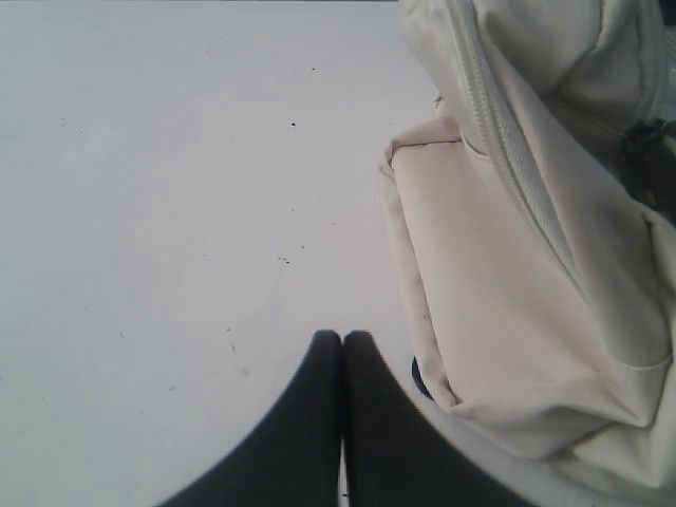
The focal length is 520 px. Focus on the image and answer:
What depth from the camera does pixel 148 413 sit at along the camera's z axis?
0.256 m

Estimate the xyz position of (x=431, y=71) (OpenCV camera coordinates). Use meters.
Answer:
(0.034, -0.056, 0.185)

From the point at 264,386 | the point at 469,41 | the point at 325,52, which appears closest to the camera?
the point at 469,41

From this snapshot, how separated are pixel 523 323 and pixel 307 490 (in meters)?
0.217

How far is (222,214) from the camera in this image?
0.363 meters

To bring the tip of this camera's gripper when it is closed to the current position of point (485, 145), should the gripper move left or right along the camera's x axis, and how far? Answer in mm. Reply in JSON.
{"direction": "right", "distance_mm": 47}

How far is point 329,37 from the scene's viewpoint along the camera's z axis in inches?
22.67

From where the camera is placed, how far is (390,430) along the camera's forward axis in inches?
3.03

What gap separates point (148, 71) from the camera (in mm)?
526

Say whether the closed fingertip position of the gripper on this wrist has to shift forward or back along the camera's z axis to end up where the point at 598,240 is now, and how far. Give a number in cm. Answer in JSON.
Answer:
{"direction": "forward", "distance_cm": 5.2}

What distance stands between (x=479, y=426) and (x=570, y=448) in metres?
0.039

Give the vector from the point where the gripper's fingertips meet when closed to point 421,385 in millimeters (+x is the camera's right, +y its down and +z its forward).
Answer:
(41, 46, 142)

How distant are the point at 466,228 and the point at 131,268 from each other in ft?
0.676

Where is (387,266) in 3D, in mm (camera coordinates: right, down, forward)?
(32, 23, 323)

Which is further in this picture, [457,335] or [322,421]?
[457,335]

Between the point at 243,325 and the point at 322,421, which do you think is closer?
the point at 322,421

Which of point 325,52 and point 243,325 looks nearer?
point 243,325

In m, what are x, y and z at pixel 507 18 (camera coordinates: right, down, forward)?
(0.057, -0.070, 0.175)

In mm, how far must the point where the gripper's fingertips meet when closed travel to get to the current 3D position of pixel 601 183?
110

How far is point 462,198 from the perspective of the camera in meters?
0.316

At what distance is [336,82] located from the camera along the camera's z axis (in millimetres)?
502

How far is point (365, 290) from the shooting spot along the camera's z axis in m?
0.308

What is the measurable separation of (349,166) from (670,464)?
0.911ft

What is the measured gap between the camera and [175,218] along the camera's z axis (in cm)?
36.1

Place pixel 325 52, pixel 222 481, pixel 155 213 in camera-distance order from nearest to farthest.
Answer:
pixel 222 481
pixel 155 213
pixel 325 52

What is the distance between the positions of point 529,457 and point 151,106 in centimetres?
41.1

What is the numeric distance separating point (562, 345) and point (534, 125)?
119mm
